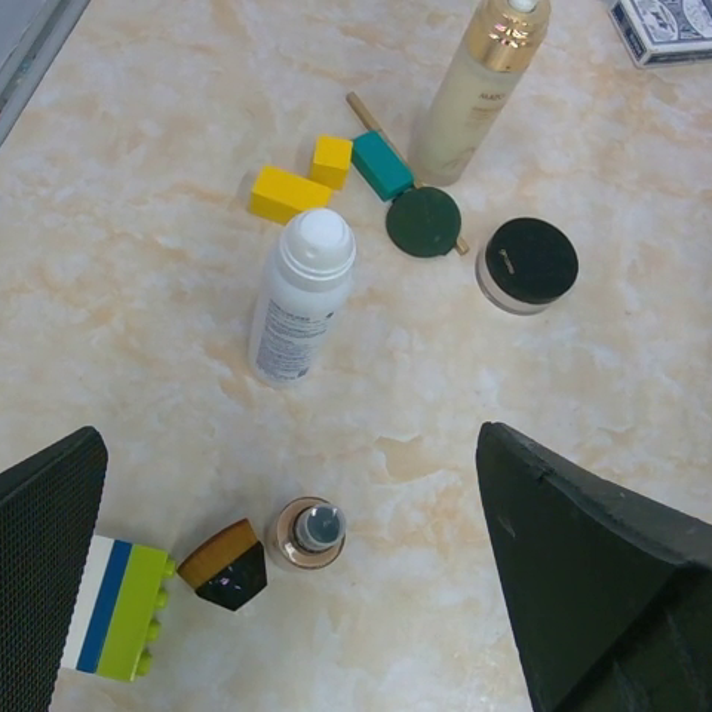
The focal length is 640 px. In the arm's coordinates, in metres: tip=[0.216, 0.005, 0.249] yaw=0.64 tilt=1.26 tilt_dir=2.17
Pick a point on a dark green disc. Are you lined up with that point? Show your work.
Dark green disc: at (422, 218)
Spot straight below the gripper: (239, 540)
Offset right in the image ≈ 0.121 m
Offset up in the image ≈ 0.221 m
Image right, in the arm's axes = (cos(yaw), sin(yaw)) = (cos(0.64), sin(0.64)) = (0.802, 0.597)
Image up, in the arm's axes = (-sin(yaw), cos(yaw)) = (-0.597, 0.802)
Move = offset right · image right + offset up · image up = 0.121 · (0.802, 0.597) + 0.221 · (-0.597, 0.802) = (-0.035, 0.249) m
New position = tip + move = (0.216, 0.005) + (-0.035, 0.249) = (0.181, 0.254) m
Length of the move = √((-0.035)² + 0.249²) = 0.251 m
Lined up (within 0.02 m)? 0.251 ≥ 0.02, so no
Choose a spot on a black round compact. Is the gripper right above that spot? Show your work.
Black round compact: at (527, 260)
Spot straight below the gripper: (239, 540)
Offset right in the image ≈ 0.185 m
Offset up in the image ≈ 0.183 m
Image right, in the arm's axes = (cos(yaw), sin(yaw)) = (cos(0.64), sin(0.64)) = (0.802, 0.597)
Image up, in the arm's axes = (-sin(yaw), cos(yaw)) = (-0.597, 0.802)
Move = offset right · image right + offset up · image up = 0.185 · (0.802, 0.597) + 0.183 · (-0.597, 0.802) = (0.039, 0.257) m
New position = tip + move = (0.216, 0.005) + (0.039, 0.257) = (0.255, 0.262) m
Length of the move = √(0.039² + 0.257²) = 0.260 m
Lined up (within 0.02 m)? 0.260 ≥ 0.02, so no
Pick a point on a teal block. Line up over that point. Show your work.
Teal block: at (383, 169)
Spot straight below the gripper: (239, 540)
Offset right in the image ≈ 0.094 m
Offset up in the image ≈ 0.257 m
Image right, in the arm's axes = (cos(yaw), sin(yaw)) = (cos(0.64), sin(0.64)) = (0.802, 0.597)
Image up, in the arm's axes = (-sin(yaw), cos(yaw)) = (-0.597, 0.802)
Move = offset right · image right + offset up · image up = 0.094 · (0.802, 0.597) + 0.257 · (-0.597, 0.802) = (-0.078, 0.262) m
New position = tip + move = (0.216, 0.005) + (-0.078, 0.262) = (0.138, 0.267) m
Length of the move = √((-0.078)² + 0.262²) = 0.273 m
Already lined up (within 0.02 m)? 0.273 ≥ 0.02, so no
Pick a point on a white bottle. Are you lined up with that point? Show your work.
White bottle: at (304, 292)
Spot straight below the gripper: (239, 540)
Offset right in the image ≈ 0.020 m
Offset up in the image ≈ 0.095 m
Image right, in the arm's axes = (cos(yaw), sin(yaw)) = (cos(0.64), sin(0.64)) = (0.802, 0.597)
Image up, in the arm's axes = (-sin(yaw), cos(yaw)) = (-0.597, 0.802)
Move = offset right · image right + offset up · image up = 0.020 · (0.802, 0.597) + 0.095 · (-0.597, 0.802) = (-0.041, 0.088) m
New position = tip + move = (0.216, 0.005) + (-0.041, 0.088) = (0.175, 0.093) m
Length of the move = √((-0.041)² + 0.088²) = 0.097 m
Lined up (within 0.02 m)? 0.097 ≥ 0.02, so no
